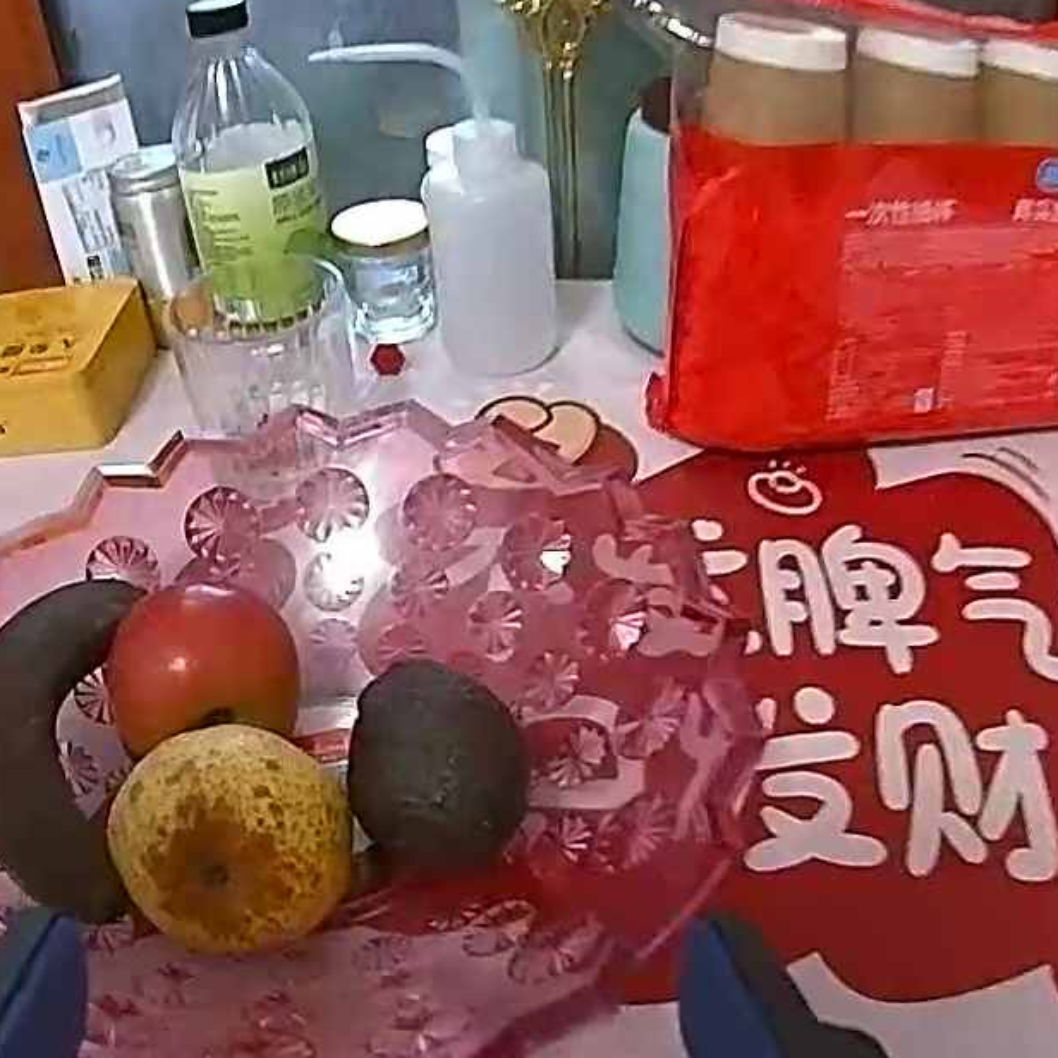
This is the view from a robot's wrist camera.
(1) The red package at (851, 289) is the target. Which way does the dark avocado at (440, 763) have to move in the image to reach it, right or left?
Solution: right
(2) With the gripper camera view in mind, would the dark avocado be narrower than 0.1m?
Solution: yes
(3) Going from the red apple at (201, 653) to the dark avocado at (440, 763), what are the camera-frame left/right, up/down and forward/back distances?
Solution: 0.074m right, 0.031m down and 0.029m back
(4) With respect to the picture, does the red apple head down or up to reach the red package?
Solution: up
